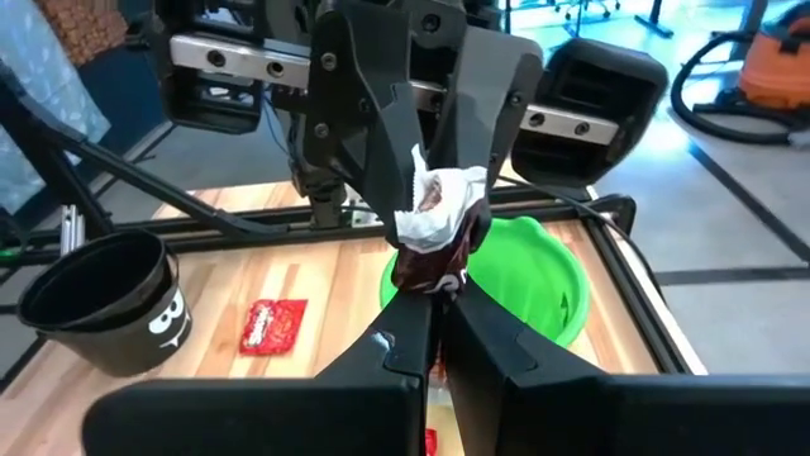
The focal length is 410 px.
> Relative to the bright red squarish packet at (274, 316), does the dark brown-red candy bar belong to the background or the foreground of the shot?
A: the foreground
B: the background
A
> Should the operator aim the camera further left or right to frame the bright red squarish packet at (274, 316) in the middle?
A: left
B: right
A
> Which direction word would mislead someone about where the dark brown-red candy bar is relative to the bright red squarish packet at (274, 316), left or right?
A: left
B: right
A
